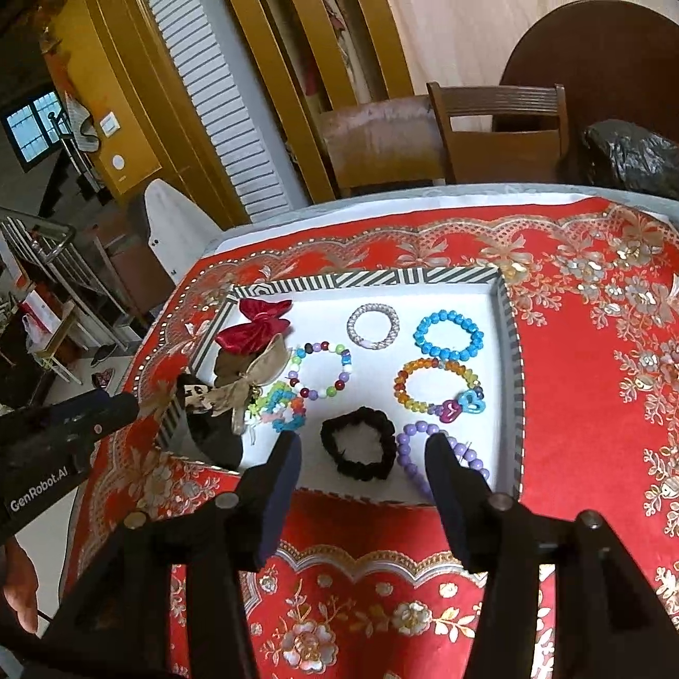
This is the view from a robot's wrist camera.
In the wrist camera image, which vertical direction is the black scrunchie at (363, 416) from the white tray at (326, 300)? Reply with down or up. down
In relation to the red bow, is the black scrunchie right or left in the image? right
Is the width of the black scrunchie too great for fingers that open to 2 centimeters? yes
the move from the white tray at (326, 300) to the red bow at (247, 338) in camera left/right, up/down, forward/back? left: 7.5 centimeters, down: 4.7 centimeters and back: 5.7 centimeters
